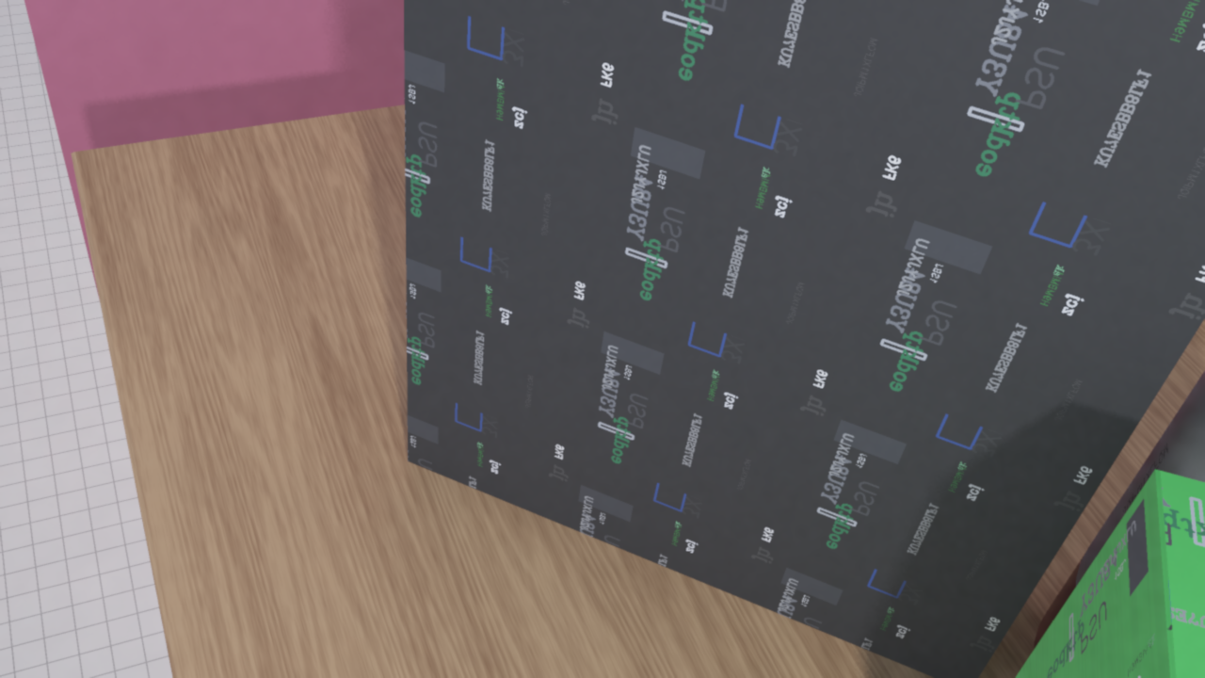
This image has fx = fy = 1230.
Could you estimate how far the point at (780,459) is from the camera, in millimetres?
384
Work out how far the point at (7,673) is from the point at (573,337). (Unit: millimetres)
1143
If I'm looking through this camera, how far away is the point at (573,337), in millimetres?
386
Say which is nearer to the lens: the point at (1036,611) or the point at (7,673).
point at (1036,611)
